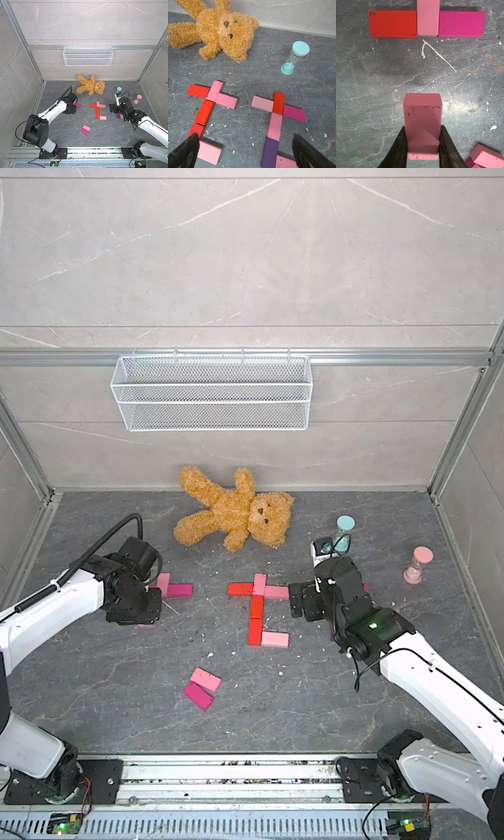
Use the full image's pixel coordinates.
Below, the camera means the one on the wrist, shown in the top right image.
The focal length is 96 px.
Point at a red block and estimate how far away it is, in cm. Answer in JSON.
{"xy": [393, 23], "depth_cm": 12.4}
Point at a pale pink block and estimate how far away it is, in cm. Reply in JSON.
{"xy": [428, 18], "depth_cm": 12.4}
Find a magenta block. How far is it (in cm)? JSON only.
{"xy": [461, 24], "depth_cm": 12.6}
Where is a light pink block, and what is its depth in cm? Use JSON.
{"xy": [422, 113], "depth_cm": 6.8}
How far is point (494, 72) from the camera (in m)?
0.15
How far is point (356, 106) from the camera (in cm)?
16.3
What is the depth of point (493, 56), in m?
0.15
